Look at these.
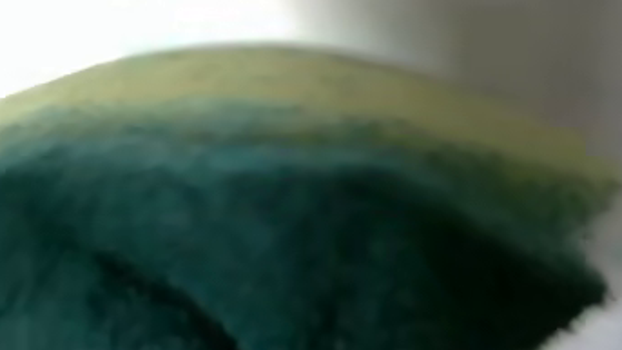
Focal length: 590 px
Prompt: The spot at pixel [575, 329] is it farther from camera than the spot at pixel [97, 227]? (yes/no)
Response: yes

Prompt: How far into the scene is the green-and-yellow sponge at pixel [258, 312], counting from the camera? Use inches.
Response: 3.3 inches

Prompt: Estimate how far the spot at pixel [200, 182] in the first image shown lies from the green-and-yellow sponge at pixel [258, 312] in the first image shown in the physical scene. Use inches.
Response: 0.8 inches

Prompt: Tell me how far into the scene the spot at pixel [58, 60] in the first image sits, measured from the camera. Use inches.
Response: 2.9 inches

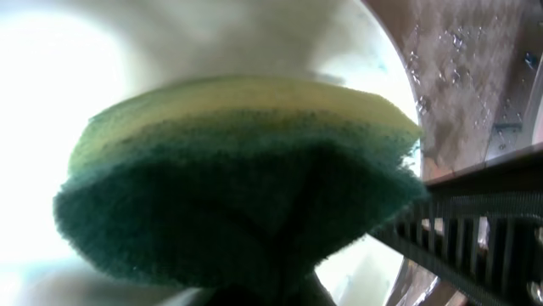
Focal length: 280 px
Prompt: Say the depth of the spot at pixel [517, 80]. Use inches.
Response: 8.6 inches

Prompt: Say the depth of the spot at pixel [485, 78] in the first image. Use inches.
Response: 3.4 inches

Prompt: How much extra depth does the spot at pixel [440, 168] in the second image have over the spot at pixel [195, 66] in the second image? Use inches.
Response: 4.1 inches

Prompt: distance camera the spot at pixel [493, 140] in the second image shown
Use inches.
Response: 9.1 inches

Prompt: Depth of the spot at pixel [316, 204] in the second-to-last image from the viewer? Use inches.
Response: 3.3 inches

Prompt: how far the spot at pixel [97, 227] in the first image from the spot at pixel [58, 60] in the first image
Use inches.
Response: 0.9 inches

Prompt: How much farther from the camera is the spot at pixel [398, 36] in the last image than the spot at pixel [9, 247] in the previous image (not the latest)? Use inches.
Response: 1.3 inches

